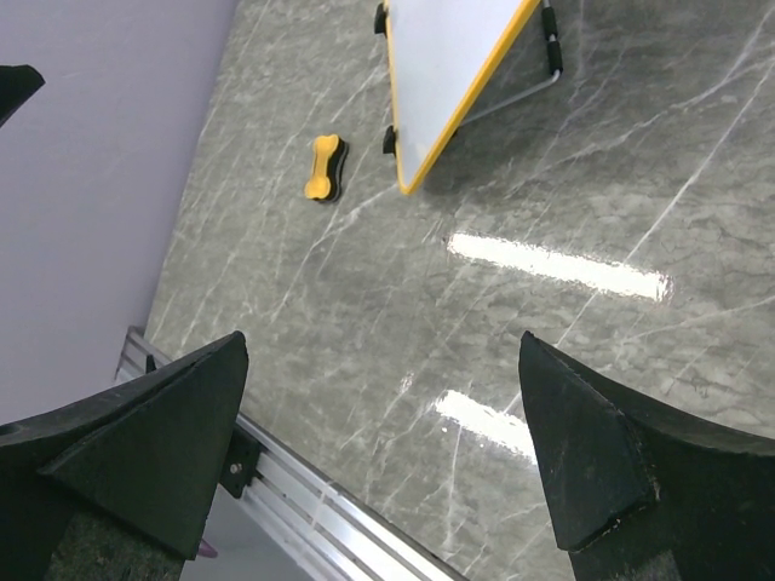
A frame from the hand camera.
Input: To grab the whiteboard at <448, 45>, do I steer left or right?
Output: Right
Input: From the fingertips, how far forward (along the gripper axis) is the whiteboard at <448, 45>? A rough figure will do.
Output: 26 centimeters
